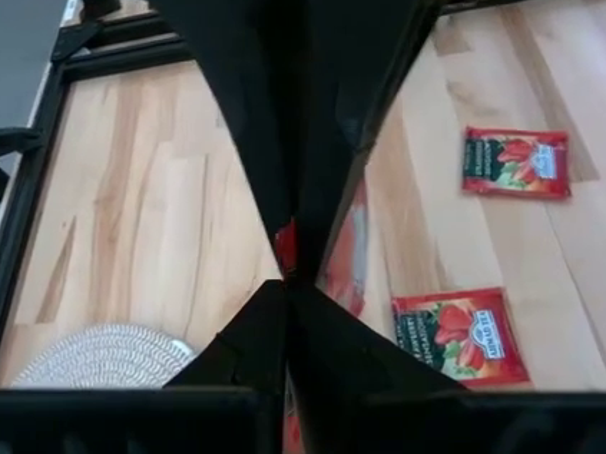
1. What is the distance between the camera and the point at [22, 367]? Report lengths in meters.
0.352 m.
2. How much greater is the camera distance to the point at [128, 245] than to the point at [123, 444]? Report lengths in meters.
0.365 m.
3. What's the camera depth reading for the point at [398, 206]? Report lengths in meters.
0.386 m.
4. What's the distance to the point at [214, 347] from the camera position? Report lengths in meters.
0.071 m.
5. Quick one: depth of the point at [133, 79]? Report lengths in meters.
0.503 m.
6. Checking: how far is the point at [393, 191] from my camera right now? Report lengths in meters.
0.394 m.
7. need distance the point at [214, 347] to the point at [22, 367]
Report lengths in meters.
0.366 m.
